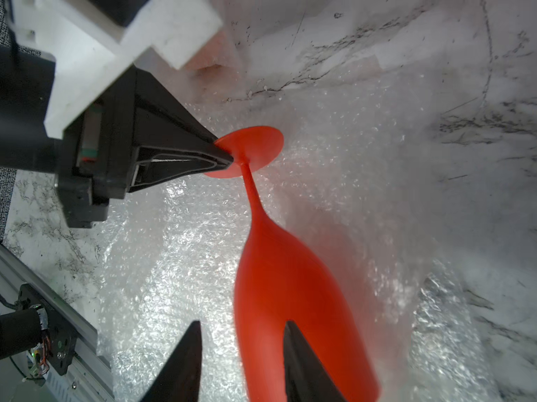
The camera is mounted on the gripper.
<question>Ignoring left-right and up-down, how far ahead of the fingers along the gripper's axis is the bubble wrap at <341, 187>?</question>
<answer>The bubble wrap at <341, 187>: 0.133 m.</answer>
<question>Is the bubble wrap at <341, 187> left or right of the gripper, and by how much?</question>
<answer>Roughly 0.087 m to the right.</answer>
